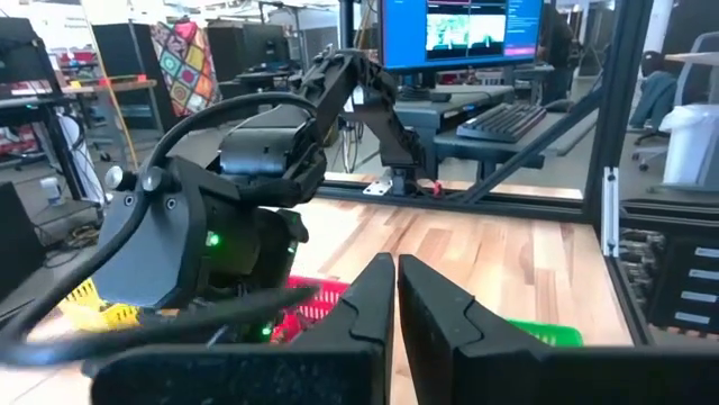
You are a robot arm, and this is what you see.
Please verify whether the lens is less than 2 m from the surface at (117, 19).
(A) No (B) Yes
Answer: (A) No
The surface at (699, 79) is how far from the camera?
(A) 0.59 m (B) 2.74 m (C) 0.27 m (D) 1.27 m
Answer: (B) 2.74 m
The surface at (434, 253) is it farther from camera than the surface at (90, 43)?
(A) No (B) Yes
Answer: (A) No
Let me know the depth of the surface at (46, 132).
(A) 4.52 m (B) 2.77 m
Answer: (B) 2.77 m
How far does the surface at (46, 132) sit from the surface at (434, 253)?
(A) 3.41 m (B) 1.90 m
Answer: (A) 3.41 m
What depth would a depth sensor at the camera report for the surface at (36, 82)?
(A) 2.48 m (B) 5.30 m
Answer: (A) 2.48 m
